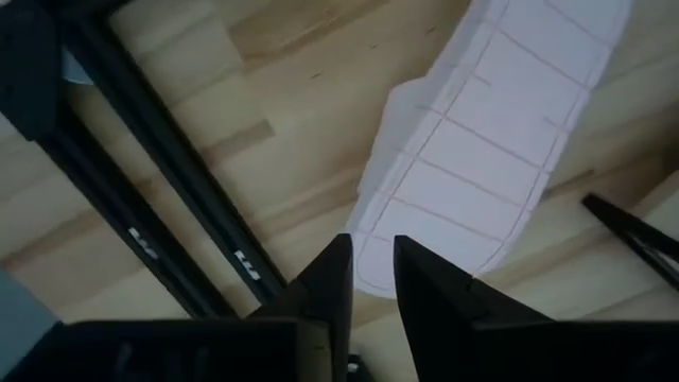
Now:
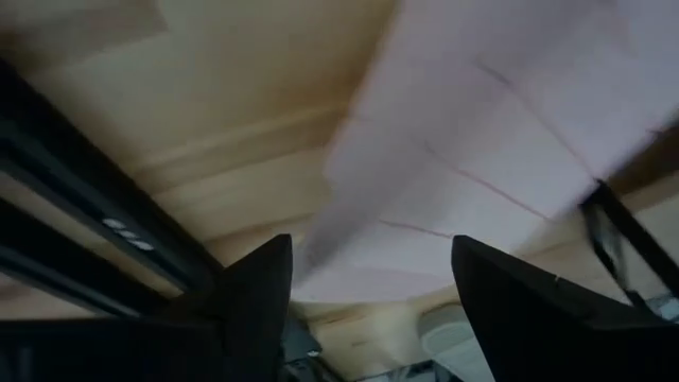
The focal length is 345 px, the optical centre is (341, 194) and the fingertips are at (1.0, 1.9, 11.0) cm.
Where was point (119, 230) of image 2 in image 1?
[243, 261]
